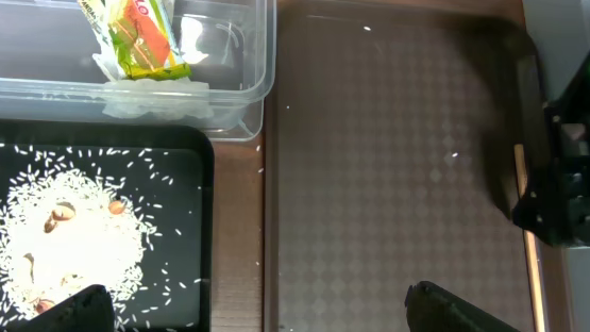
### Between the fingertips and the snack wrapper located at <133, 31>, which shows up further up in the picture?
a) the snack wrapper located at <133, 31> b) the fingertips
a)

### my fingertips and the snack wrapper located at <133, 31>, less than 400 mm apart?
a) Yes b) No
a)

